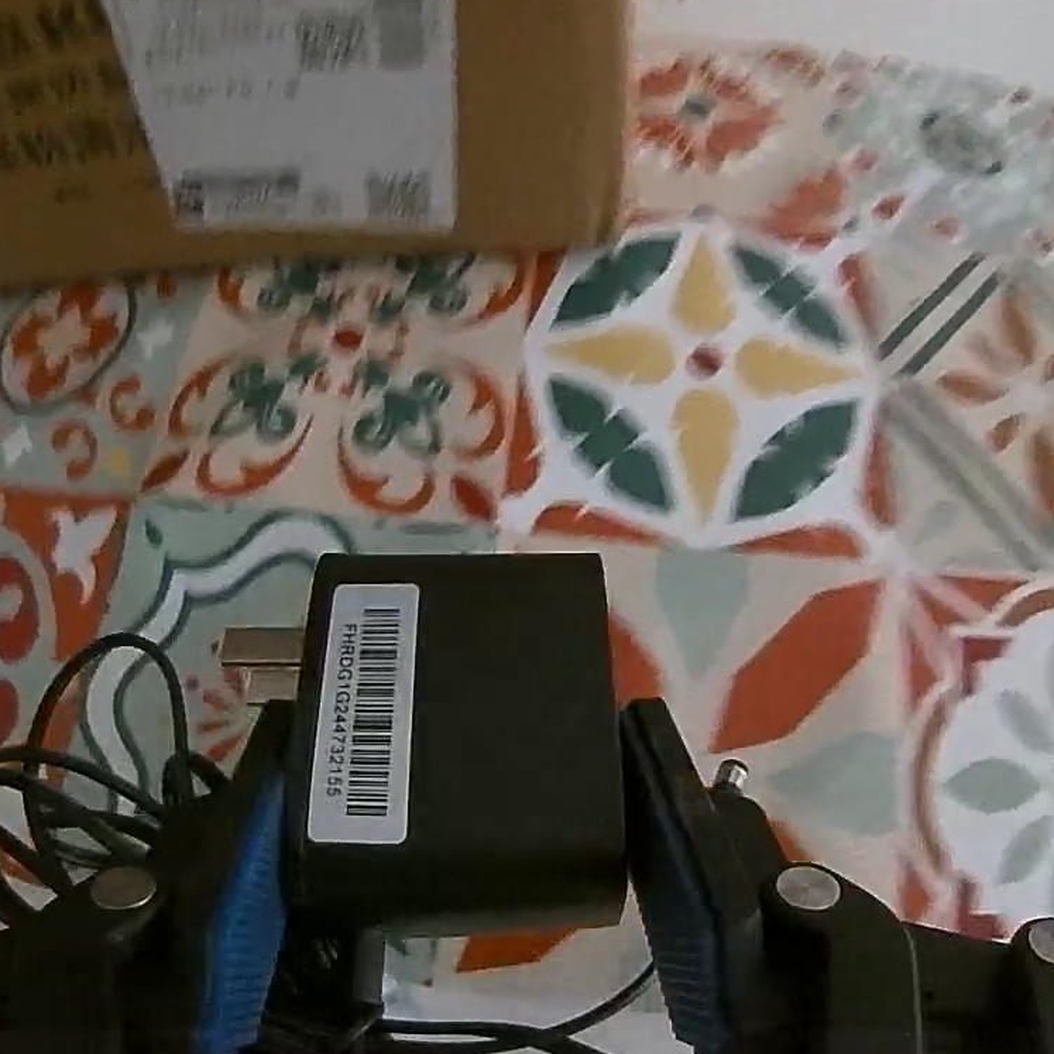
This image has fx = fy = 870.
Looking through the camera, the black power adapter near <453, 773> is about 9.9 centimetres away.
The physical width of the black power adapter near <453, 773> comes out to 4.0 centimetres.
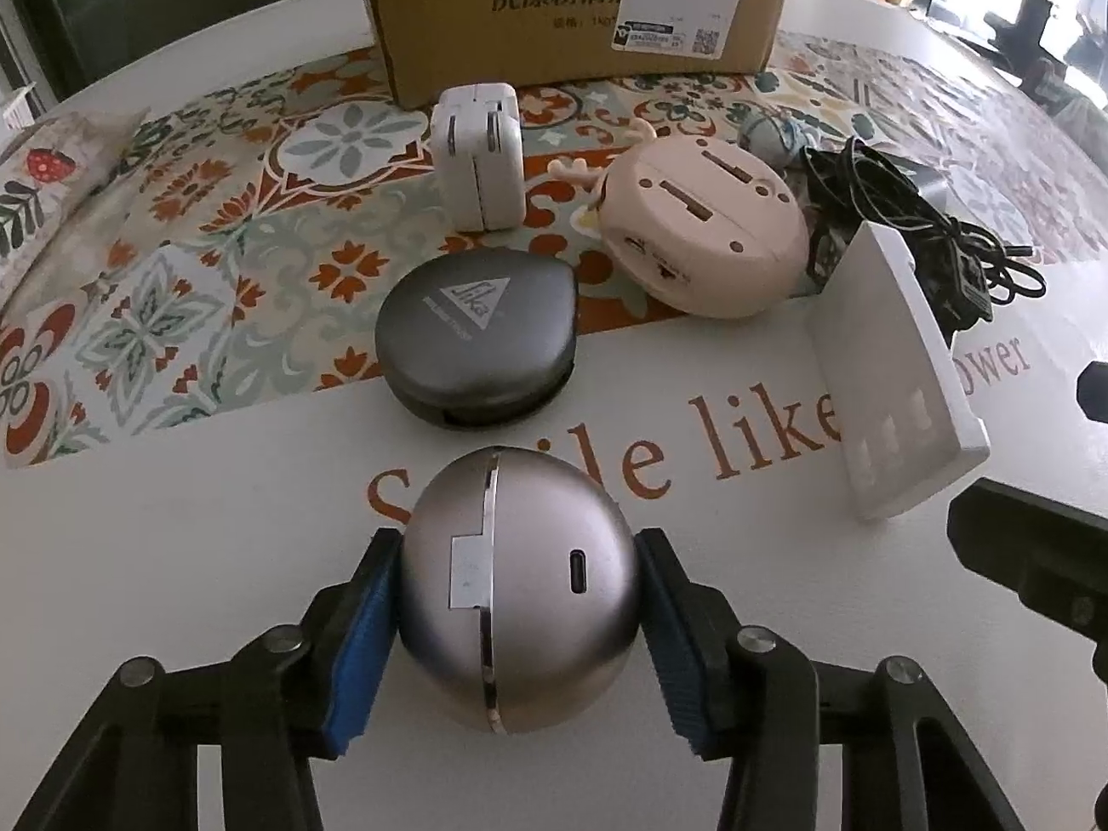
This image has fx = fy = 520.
Looking through the camera, the dark grey case near <474, 339> is about 12.8 centimetres away.
The physical width of the dark grey case near <474, 339> comes out to 5.2 centimetres.
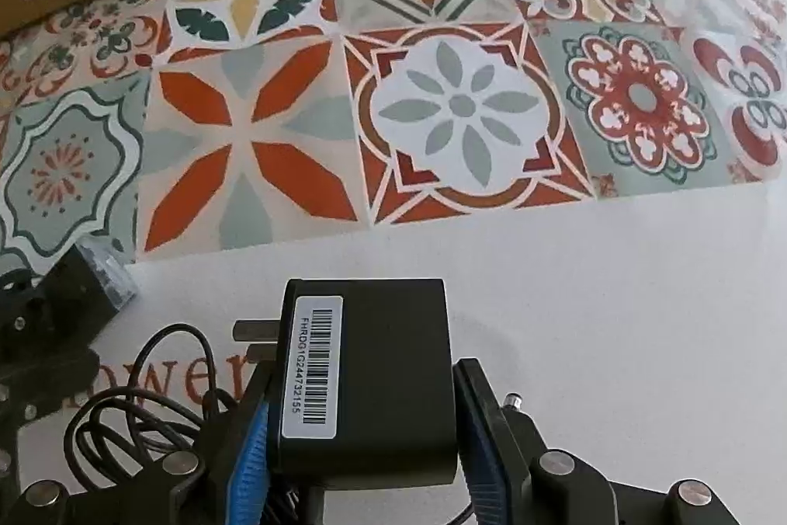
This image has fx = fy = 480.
Looking through the camera, the patterned tile cloth near <400, 43> is about 20.4 centimetres away.
